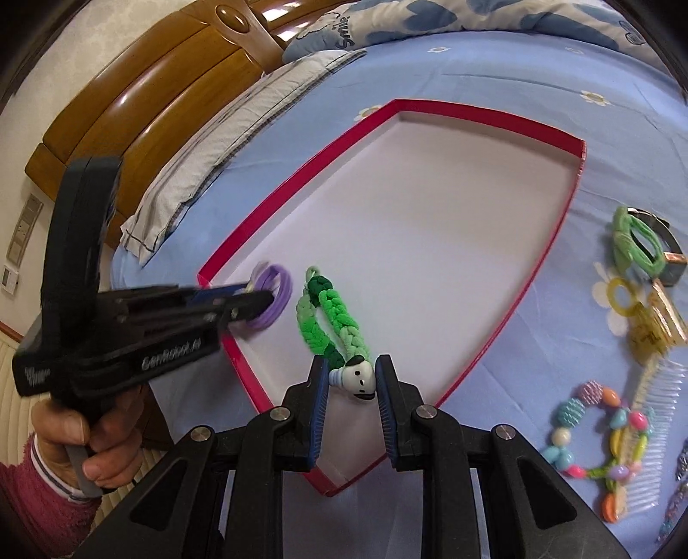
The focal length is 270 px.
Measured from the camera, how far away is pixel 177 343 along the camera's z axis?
0.355 ft

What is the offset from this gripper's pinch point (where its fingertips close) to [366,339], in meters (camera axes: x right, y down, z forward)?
(0.008, -0.012, 0.013)

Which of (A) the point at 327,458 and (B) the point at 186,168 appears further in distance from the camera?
(B) the point at 186,168

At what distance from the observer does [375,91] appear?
31.2 cm

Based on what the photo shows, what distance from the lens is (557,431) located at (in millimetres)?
77

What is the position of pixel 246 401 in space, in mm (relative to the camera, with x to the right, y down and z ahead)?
(-66, 69, 150)

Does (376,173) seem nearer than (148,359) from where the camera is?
No

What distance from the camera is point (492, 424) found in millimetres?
94

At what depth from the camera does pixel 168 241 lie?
1.213 feet

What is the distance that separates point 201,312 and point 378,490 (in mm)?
137

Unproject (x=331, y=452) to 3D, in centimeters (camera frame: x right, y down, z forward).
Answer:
(-0.9, 8.1, 11.7)

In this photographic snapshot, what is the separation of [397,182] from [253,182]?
210 mm

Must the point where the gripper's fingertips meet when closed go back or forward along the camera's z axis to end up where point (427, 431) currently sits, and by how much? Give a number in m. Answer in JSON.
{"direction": "back", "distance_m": 0.059}

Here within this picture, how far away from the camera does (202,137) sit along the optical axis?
0.462 metres

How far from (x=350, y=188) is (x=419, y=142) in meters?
0.080

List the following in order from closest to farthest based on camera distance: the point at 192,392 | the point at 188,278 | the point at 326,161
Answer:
1. the point at 192,392
2. the point at 326,161
3. the point at 188,278

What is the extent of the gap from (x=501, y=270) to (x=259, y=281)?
0.165m

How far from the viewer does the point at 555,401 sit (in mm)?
85

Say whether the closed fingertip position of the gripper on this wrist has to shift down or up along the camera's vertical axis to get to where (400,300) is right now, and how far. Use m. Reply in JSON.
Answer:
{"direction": "up", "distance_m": 0.033}

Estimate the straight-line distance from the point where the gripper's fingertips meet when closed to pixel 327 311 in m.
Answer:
0.037

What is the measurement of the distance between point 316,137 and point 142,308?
28.5 centimetres

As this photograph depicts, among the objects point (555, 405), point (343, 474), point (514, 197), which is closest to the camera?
point (555, 405)

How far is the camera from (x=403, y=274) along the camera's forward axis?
15.2 cm

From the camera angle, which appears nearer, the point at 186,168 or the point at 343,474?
the point at 343,474

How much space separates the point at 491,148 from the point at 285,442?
9.21 inches

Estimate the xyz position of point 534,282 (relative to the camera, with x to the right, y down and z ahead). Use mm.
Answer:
(98, -6, 115)

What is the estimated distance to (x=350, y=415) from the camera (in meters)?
0.125
